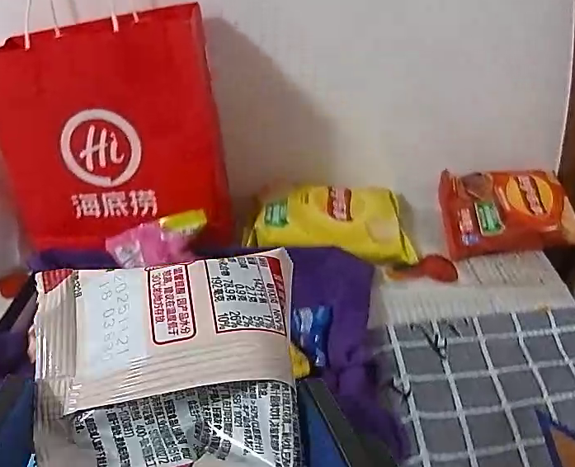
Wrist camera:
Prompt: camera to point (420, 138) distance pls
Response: 60.6 cm

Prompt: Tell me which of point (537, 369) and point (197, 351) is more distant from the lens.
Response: Point (537, 369)

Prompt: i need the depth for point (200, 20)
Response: 47.4 cm

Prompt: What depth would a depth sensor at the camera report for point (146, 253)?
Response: 47.1 cm

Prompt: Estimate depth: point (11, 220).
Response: 53.5 cm

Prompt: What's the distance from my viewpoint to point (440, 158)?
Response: 62.1 cm

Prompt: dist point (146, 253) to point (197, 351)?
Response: 38.4 cm

